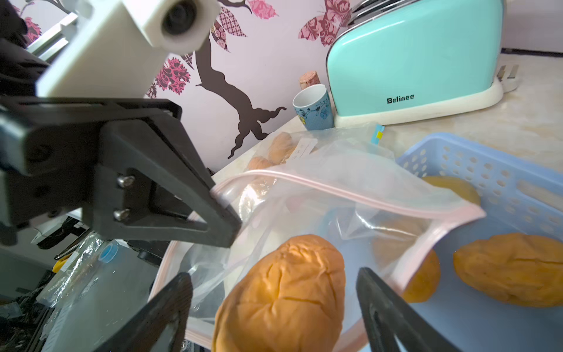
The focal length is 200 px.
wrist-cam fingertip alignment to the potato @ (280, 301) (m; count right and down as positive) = 0.002, 0.000
